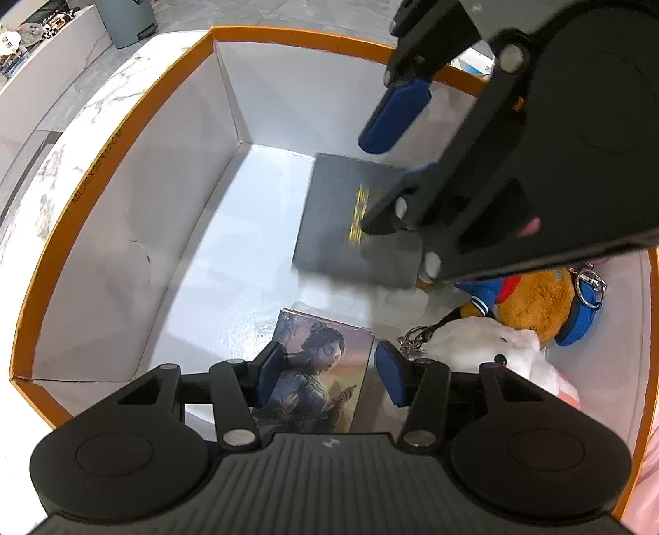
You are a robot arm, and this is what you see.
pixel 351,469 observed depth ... 5.2 cm.
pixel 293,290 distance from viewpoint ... 20.5 cm.
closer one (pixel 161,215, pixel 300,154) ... Pixel 161,215.
